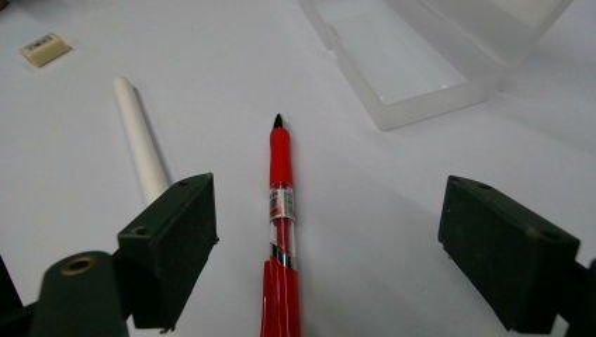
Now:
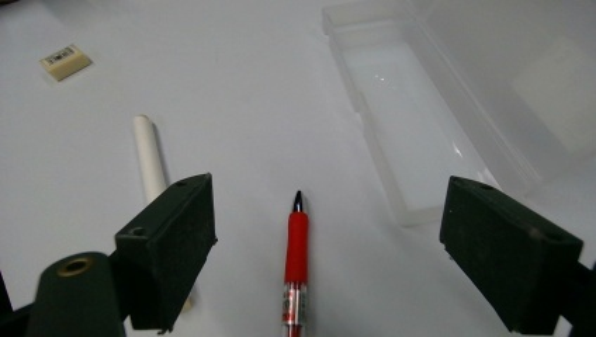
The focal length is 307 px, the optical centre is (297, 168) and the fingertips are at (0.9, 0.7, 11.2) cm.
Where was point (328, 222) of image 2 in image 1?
[310, 137]
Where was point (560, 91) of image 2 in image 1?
out of view
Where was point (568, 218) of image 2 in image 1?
[540, 107]
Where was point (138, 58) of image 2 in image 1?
[116, 39]
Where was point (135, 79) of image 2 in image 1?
[114, 55]
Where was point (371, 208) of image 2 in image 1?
[352, 122]
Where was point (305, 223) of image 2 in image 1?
[287, 139]
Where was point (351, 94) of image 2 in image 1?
[323, 35]
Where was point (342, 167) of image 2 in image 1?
[319, 93]
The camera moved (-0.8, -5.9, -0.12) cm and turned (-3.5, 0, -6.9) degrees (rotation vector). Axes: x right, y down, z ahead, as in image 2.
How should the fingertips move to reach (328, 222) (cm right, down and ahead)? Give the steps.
Match in image 1: (310, 137)
Lens distortion: small
Without the rotation = (310, 137) rotated by (3.5, 0, 6.9) degrees = (315, 120)
Disparity in y = 120 - 222 = -102 px
Pixels from centre = 120 - 168 = -48 px
Depth = (focal length * move down - pixels from centre * move ahead) / disparity = (307 * (-5.9) - (-48) * (-0.12)) / (-102) = (-1811.3 - 5.76) / (-102) = -1817.06 / (-102) = 17.8 cm
Right of the camera = (x - centre x) * depth / focal length = (328 - 297) * 17.8 / 307 = 1.8 cm
Down from the camera = (y - centre y) * depth / focal length = (222 - 168) * 17.8 / 307 = 3.1 cm
From the fingertips = (right, down, depth) - fingertips = (1.8, 3.1, 17.8) - (0.9, 0.7, 11.2) = (0.9, 2.4, 6.6) cm
If I closed now, would that point be between the fingertips? no
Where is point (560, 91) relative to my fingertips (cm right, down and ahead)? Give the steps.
Match in image 1: out of view, so can't triangulate
Depth by eye ~ 22.4 cm
Right of the camera ~ 19.4 cm
Down from the camera ~ -5.6 cm
From the fingertips = (right, down, depth) - fingertips = (19.4, -5.6, 22.4) - (0.9, 0.7, 11.2) = (18.5, -6.3, 11.2) cm
If I closed now, would that point be between the fingertips? no
